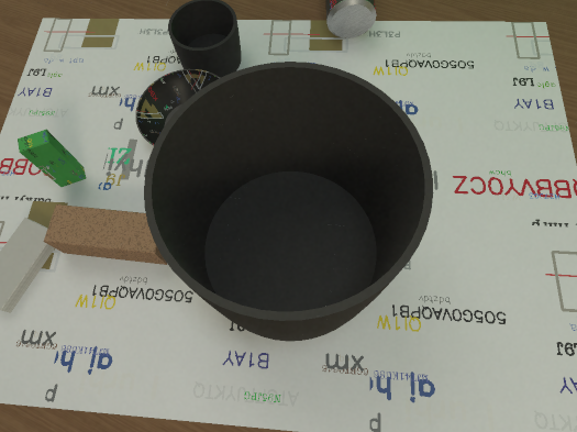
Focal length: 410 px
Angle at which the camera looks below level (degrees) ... 68
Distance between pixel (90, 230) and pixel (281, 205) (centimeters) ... 18
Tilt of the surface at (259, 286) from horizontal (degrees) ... 0
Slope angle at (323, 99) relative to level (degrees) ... 90
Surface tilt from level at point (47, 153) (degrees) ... 90
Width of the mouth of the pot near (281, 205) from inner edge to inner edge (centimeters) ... 16
